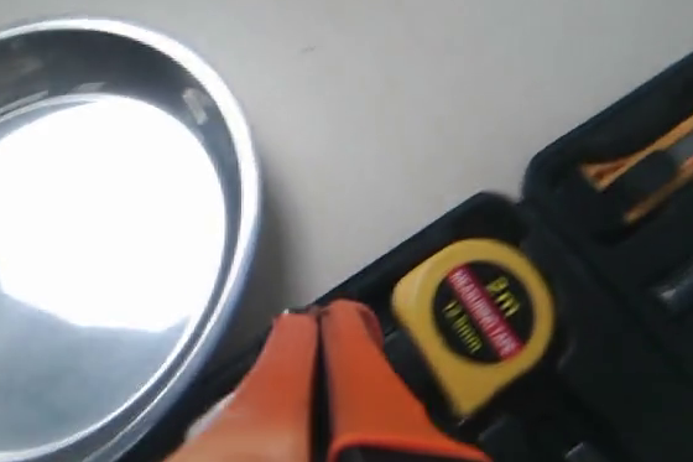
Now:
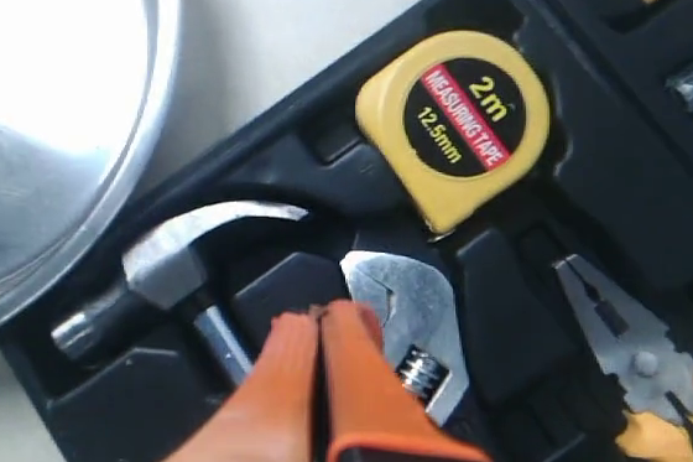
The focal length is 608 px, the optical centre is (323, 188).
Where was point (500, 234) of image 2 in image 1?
[516, 421]
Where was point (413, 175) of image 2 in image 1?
[441, 360]
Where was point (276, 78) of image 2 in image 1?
[325, 270]
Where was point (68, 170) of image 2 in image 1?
[147, 343]
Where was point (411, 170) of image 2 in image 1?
[439, 355]
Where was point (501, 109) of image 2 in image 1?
[513, 306]
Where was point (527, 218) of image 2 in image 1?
[542, 404]
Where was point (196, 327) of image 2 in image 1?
out of view
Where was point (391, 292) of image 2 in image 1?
out of view
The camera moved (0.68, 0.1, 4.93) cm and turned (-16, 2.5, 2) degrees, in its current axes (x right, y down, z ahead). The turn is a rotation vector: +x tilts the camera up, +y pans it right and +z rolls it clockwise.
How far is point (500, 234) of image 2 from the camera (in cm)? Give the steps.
In image 1: (516, 421)
Lens distortion: small
Without the rotation = (516, 421) rotated by (16, -2.5, -2) degrees = (481, 233)
Parallax in x = 481 − 500 = -19 px
Pixels from centre = 481 − 323 = 158 px
Depth = (focal length × move right − pixels from centre × move ahead) ÷ parallax = (608 × 0.68 − 158 × 4.93) ÷ (-19) = (413.44 − 778.94) ÷ (-19) = -365.5 ÷ (-19) = 19.2 cm
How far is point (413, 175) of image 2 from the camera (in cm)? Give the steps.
In image 1: (441, 360)
Lens distortion: small
Without the rotation = (441, 360) rotated by (16, -2.5, -2) degrees = (412, 182)
Parallax in y = 182 − 175 = 7 px, too small to triangulate
Depth by eye ≈ 20.4 cm
